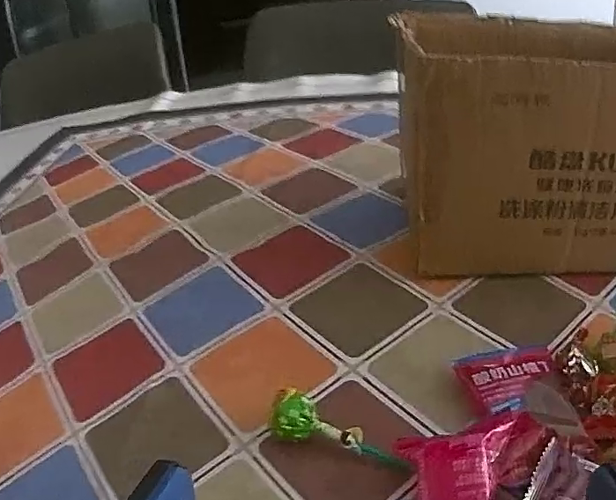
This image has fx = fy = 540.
The surface at (201, 329) lies at roughly 34.1cm from the camera.
The surface at (199, 274) has a depth from the camera of 39.3cm.
The camera is separated from the surface at (323, 60) by 80.2cm.
In camera coordinates, the surface at (597, 497) has a depth of 9.1cm.
The surface at (527, 109) and the surface at (308, 242) differ in depth, and the closer of them is the surface at (527, 109).
The camera is separated from the surface at (588, 76) by 25.7cm.
